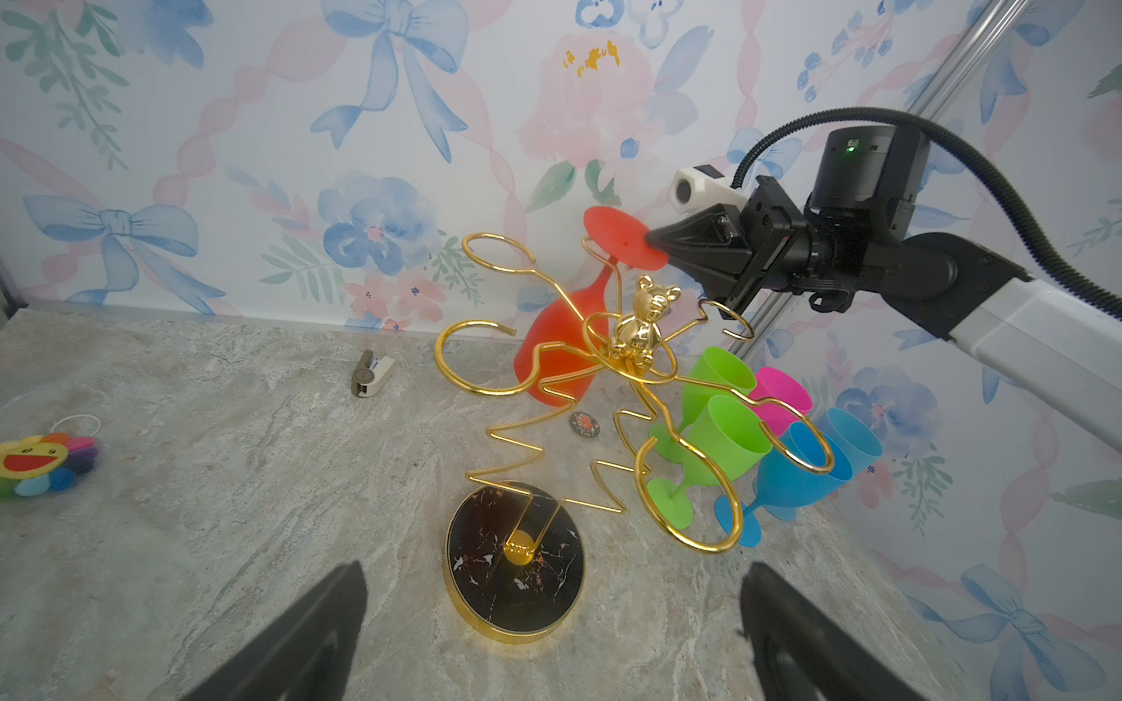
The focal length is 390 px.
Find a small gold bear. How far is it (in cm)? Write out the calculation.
Position in the image: (637, 337)
Endpoints: (628, 360), (658, 284)
Apparent size = √((658 − 628)² + (360 − 284)²) = 82 px
True size ≈ 4.7 cm
Distance = focal length × true size ÷ apparent size = 390 × 4.7 ÷ 82 = 22.4 cm
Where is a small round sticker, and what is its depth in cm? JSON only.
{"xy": [582, 424], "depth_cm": 60.7}
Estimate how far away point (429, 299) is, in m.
0.633
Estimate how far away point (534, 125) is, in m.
0.519
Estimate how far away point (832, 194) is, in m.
0.332
